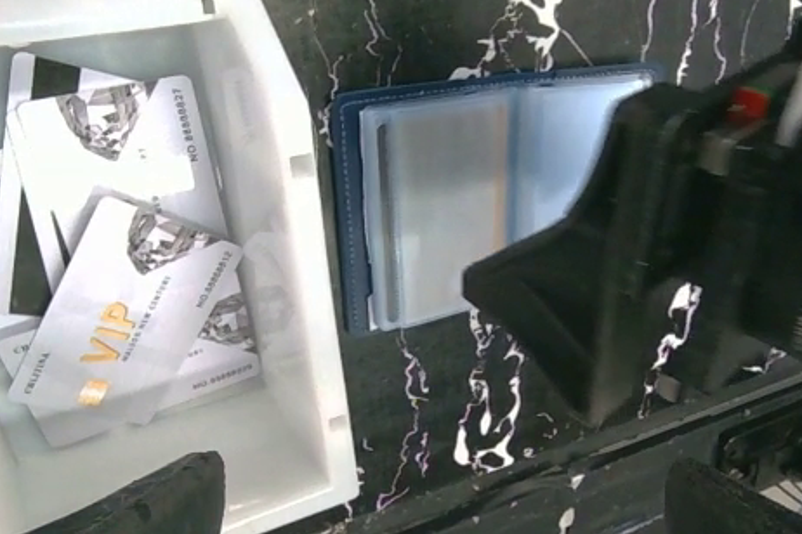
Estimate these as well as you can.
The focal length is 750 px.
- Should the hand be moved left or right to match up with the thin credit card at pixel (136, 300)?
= left
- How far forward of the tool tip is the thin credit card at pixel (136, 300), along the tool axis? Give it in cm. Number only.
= 11.2
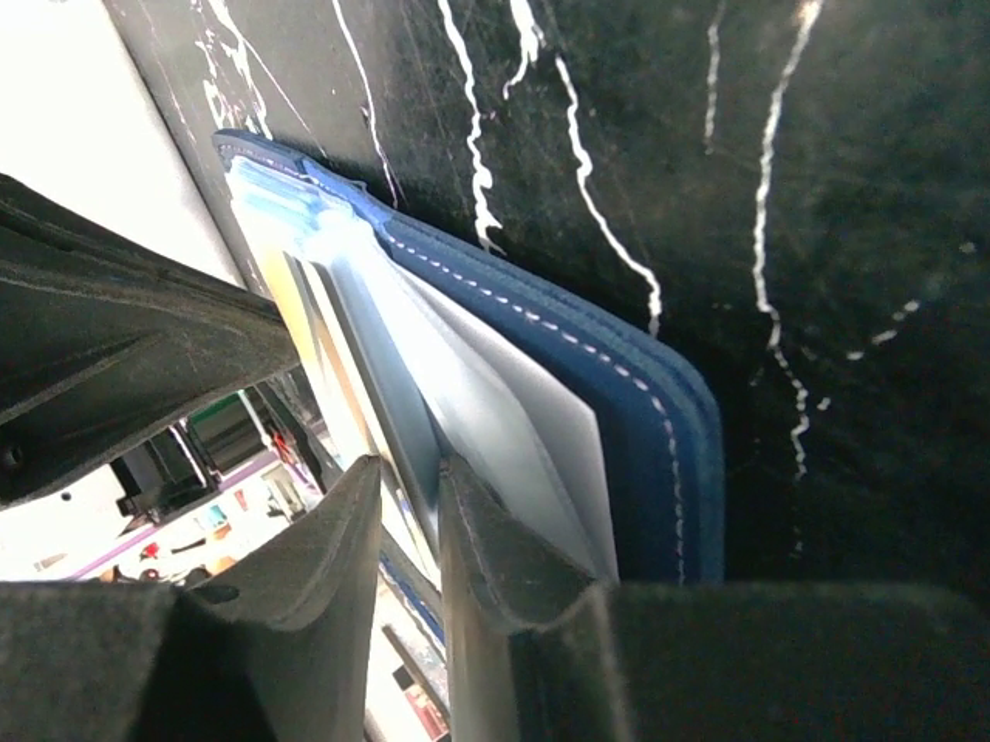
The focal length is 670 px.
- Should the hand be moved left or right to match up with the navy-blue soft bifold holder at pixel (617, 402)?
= right
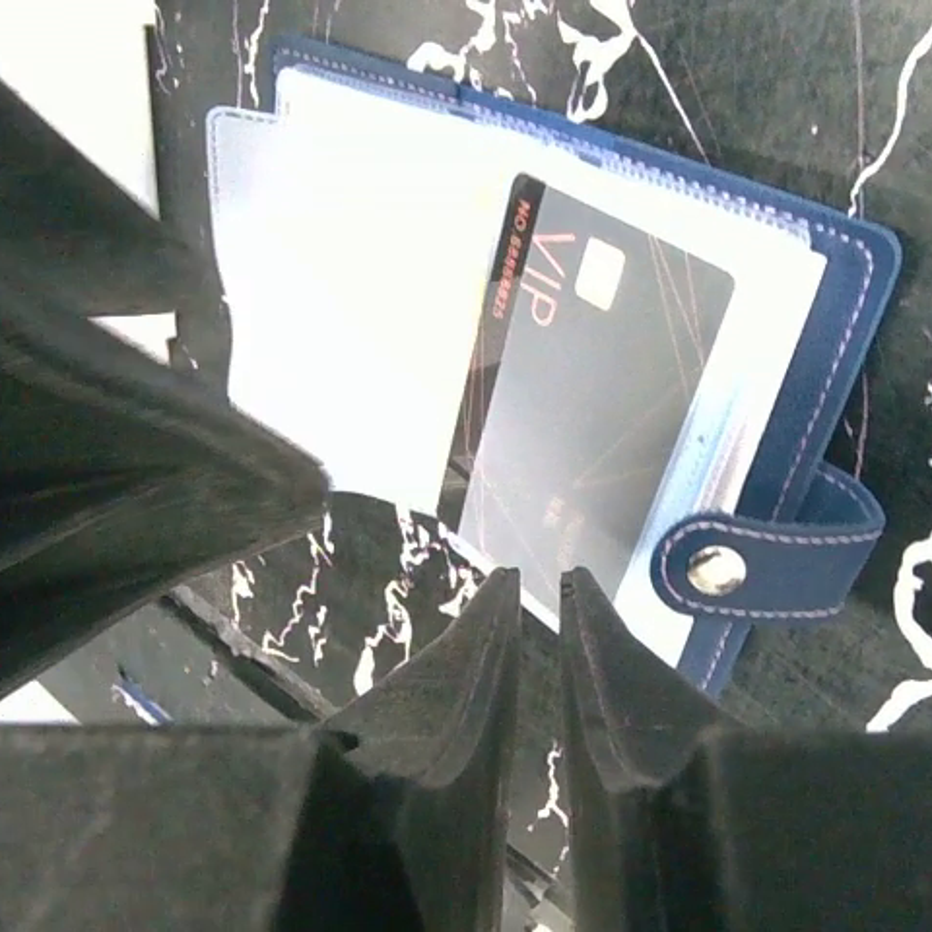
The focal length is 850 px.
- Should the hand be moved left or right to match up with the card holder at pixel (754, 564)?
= right
